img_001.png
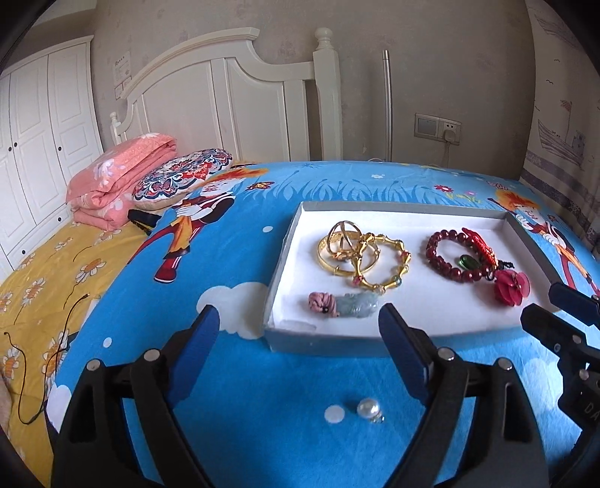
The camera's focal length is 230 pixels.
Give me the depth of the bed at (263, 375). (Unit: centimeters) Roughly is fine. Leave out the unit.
14

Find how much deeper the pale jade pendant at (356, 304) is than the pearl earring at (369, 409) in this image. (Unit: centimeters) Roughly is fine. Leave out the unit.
6

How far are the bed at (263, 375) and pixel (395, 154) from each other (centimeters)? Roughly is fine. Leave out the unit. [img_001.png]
82

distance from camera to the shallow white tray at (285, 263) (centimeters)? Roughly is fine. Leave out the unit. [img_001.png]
19

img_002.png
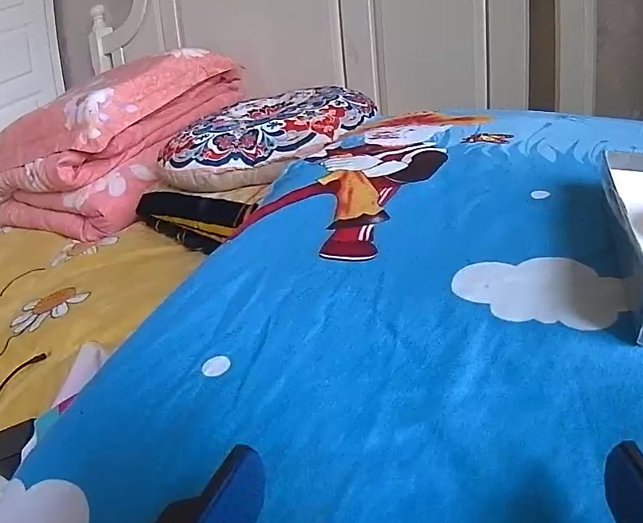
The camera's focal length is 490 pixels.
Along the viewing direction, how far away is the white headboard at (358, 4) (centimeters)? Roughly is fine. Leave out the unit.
93

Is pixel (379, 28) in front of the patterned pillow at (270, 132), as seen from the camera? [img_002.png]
No.

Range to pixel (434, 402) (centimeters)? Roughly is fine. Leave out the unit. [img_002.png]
16

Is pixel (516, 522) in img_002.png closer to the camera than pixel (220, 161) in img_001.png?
Yes.

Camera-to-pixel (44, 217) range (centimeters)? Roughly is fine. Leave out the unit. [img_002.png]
102

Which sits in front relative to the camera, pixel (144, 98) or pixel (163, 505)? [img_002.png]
pixel (163, 505)

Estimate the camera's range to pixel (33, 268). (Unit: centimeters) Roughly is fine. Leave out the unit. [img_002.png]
87

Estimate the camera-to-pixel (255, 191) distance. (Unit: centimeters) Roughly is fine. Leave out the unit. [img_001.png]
37

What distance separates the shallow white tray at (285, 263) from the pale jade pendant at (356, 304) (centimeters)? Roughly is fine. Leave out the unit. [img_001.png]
7

